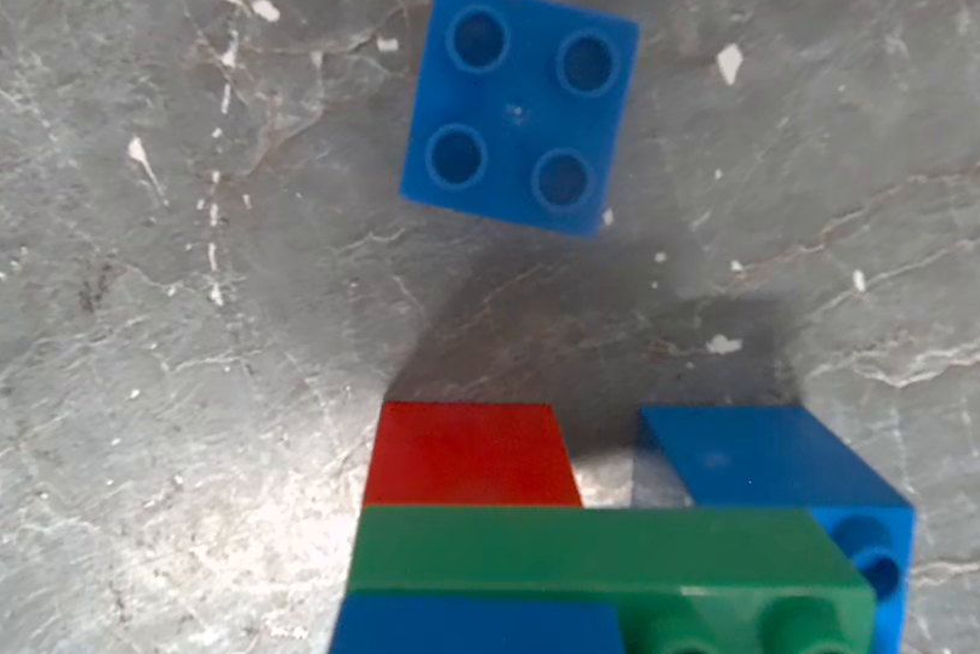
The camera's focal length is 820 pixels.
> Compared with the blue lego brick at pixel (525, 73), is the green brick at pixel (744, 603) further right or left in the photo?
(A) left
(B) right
B
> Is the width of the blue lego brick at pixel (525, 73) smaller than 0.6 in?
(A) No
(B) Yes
A
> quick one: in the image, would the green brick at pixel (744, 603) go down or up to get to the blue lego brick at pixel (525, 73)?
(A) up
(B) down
A
